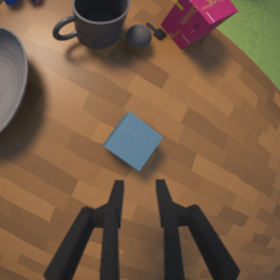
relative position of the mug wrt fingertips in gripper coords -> 2.7 inches to the left, 8.1 inches up, 8.0 inches forward
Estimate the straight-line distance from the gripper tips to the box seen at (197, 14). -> ~9.6 inches
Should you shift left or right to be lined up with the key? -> Right
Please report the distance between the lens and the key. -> ~11.6 inches
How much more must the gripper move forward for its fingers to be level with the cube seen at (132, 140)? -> ~4.1 inches
